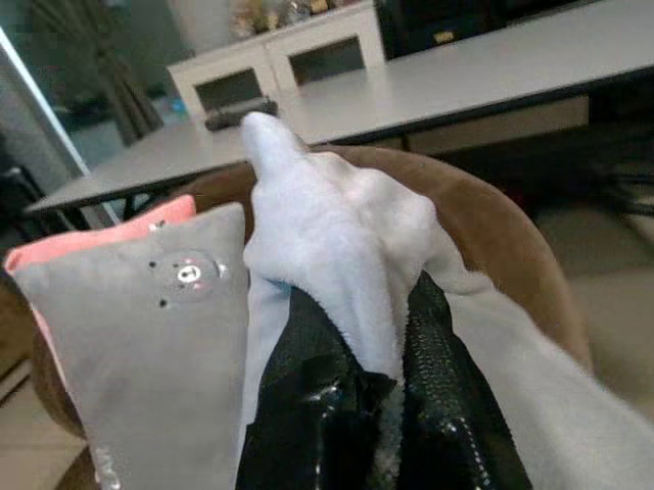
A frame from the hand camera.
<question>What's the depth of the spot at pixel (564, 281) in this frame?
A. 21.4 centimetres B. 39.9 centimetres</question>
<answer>B</answer>
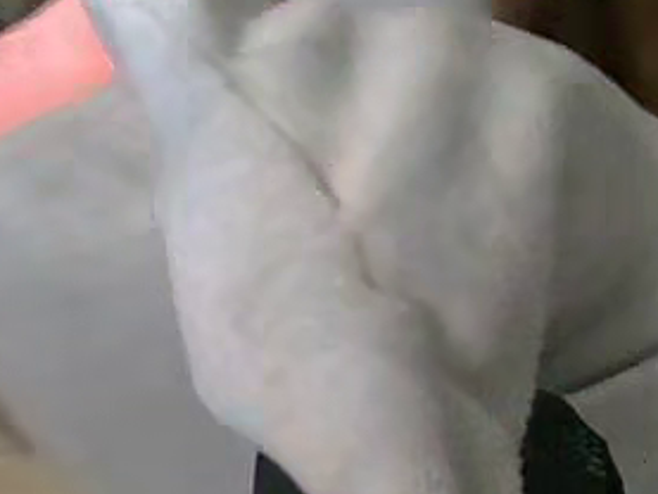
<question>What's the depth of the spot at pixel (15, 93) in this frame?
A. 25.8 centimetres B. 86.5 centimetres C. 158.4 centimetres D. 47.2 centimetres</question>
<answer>D</answer>
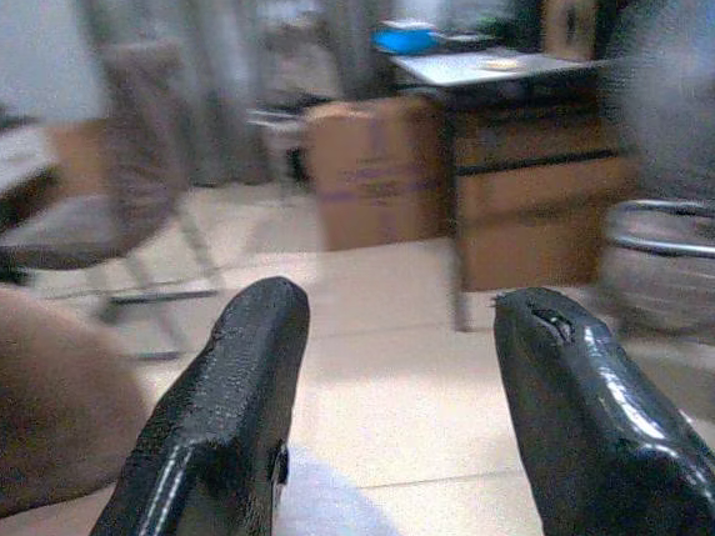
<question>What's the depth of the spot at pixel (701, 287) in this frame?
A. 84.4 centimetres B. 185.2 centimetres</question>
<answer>A</answer>
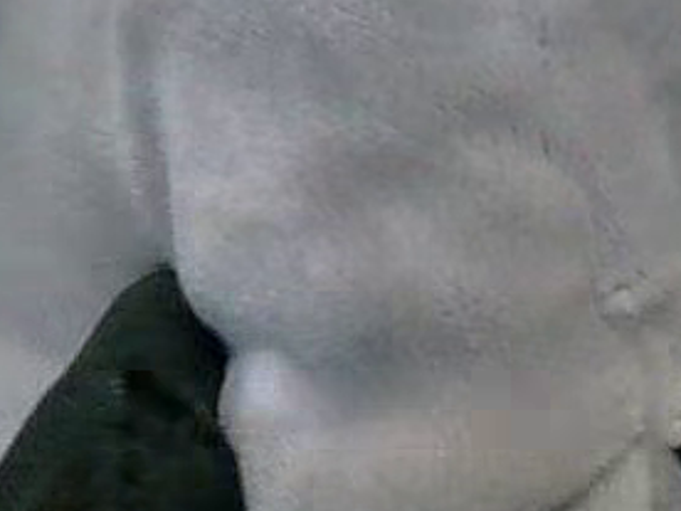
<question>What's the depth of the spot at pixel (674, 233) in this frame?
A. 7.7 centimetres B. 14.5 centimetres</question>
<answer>A</answer>
